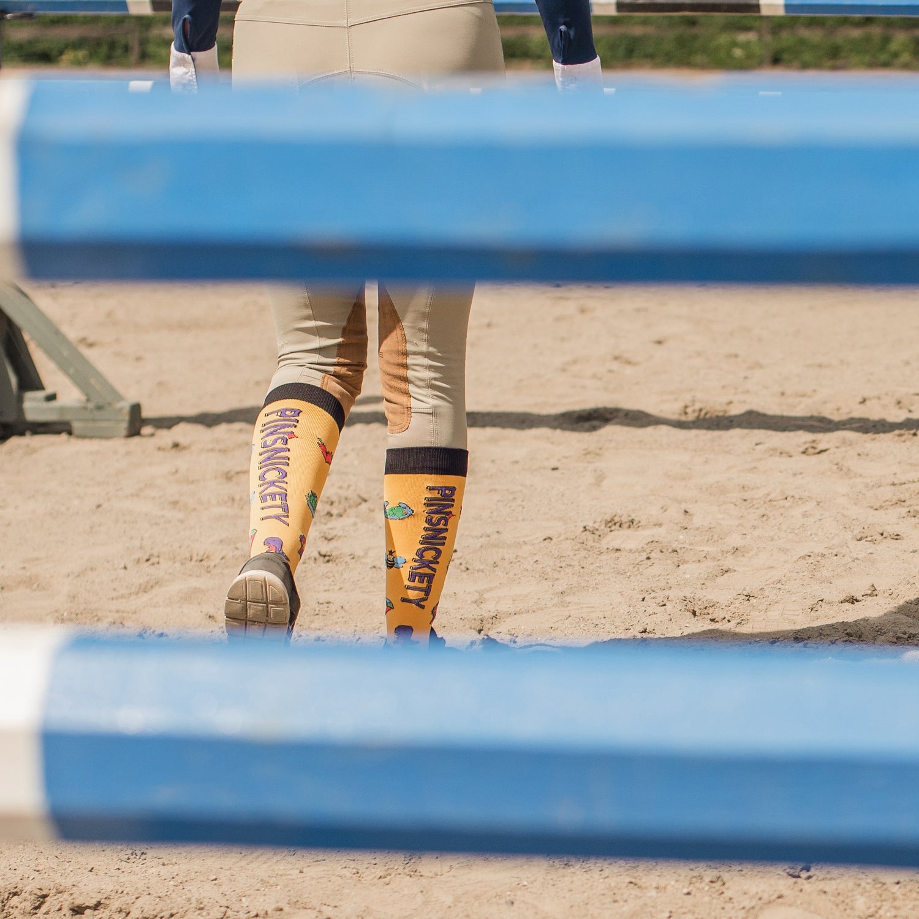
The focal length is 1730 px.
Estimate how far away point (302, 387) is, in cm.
249.9
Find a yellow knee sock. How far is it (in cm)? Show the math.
Pixel: (420, 535)
Opposite edges: (407, 643), (429, 446)
Span in pixels = sqrt((429 - 407)**2 + (643 - 446)**2) = 198 px
Real span ~ 28.7 cm
Distance from the camera = focal length * real span / span in pixels = 1730 * 28.7 / 198 = 250.8 cm
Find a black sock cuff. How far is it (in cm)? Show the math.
Pixel: (426, 461)
Opposite edges: (386, 461), (468, 461)
Span in pixels = 468 - 386 = 82 px
Real span ~ 11.8 cm
Distance from the camera = focal length * real span / span in pixels = 1730 * 11.8 / 82 = 249.0 cm
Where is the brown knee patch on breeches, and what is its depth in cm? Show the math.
Pixel: (394, 366)
Opposite edges: (381, 285), (400, 432)
Span in pixels = sqrt((400 - 381)**2 + (432 - 285)**2) = 148 px
Real span ~ 21.3 cm
Distance from the camera = focal length * real span / span in pixels = 1730 * 21.3 / 148 = 249.0 cm
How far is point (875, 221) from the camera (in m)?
1.414
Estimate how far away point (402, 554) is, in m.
2.507
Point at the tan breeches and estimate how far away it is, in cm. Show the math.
Pixel: (402, 353)
Opposite edges: (272, 309), (465, 391)
Span in pixels = sqrt((465 - 272)**2 + (391 - 309)**2) = 210 px
Real span ~ 30.3 cm
Distance from the camera = focal length * real span / span in pixels = 1730 * 30.3 / 210 = 249.6 cm
